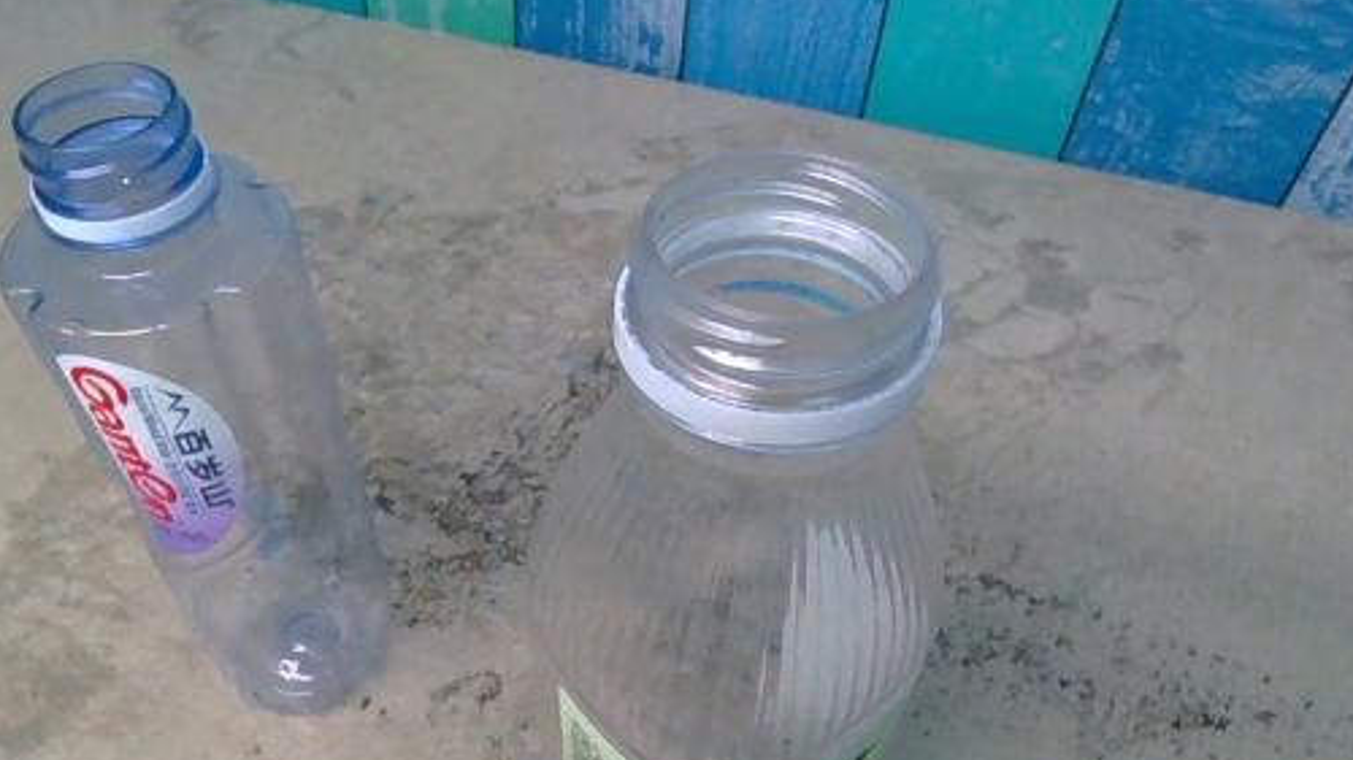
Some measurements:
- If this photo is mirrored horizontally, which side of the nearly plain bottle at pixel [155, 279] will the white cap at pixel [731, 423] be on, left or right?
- Left.
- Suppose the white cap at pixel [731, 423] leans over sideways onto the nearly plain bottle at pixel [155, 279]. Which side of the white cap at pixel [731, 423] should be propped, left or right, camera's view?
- Left.
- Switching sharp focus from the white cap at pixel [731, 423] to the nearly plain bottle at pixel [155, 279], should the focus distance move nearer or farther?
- Farther.
